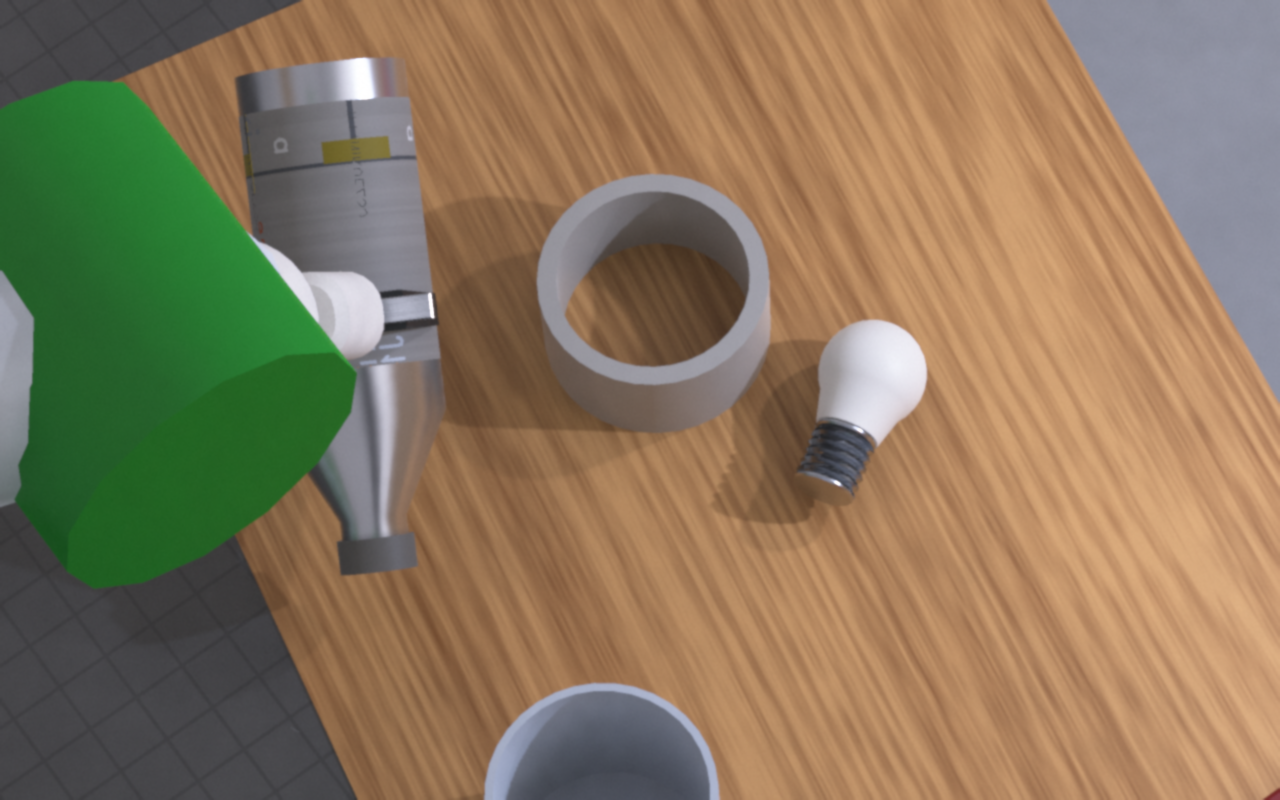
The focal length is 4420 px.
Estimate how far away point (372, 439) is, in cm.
166.7
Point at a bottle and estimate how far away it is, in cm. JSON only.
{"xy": [369, 227], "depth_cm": 166.4}
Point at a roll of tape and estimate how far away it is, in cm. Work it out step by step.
Pixel: (644, 223)
Edge pixels: (642, 175), (668, 431)
Span in pixels = sqrt((668 - 642)^2 + (431 - 175)^2) = 257 px
Real span: about 10.2 cm
Depth = focal length * real span / span in pixels = 4420 * 10.2 / 257 = 175.4 cm
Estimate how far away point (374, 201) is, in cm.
166.6
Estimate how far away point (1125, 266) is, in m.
1.779
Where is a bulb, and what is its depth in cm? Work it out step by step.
Pixel: (858, 405)
Edge pixels: (798, 486), (902, 329)
Span in pixels = sqrt((902 - 798)^2 + (486 - 329)^2) = 188 px
Real span: about 7.4 cm
Depth = focal length * real span / span in pixels = 4420 * 7.4 / 188 = 174.0 cm
